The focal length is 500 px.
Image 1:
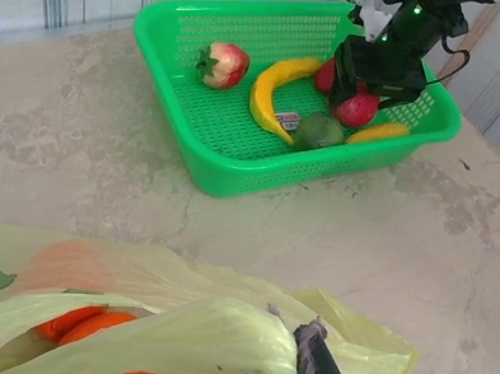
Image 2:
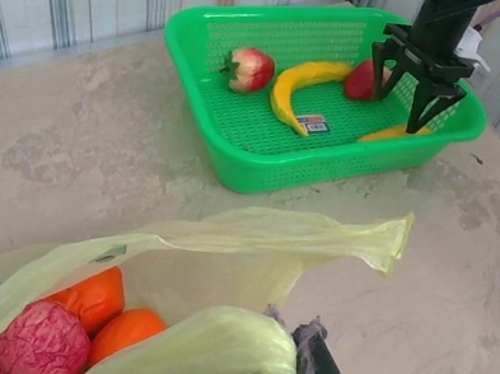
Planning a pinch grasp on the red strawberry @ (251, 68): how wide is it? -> approx. 0.058 m
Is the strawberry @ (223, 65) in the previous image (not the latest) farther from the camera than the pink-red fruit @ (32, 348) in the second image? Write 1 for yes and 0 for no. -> 1
